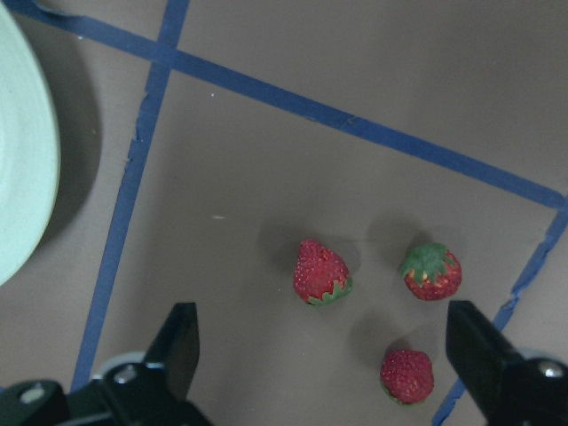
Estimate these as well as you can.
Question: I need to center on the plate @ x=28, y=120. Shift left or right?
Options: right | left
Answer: left

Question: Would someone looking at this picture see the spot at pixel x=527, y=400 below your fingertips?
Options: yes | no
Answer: yes

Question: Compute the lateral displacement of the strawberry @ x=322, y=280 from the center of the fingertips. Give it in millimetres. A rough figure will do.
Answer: right 4 millimetres

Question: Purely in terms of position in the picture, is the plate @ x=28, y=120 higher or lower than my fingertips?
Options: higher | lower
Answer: higher

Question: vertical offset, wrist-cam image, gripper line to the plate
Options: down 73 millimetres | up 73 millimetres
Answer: up 73 millimetres

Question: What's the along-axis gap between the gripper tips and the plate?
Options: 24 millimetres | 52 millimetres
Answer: 52 millimetres

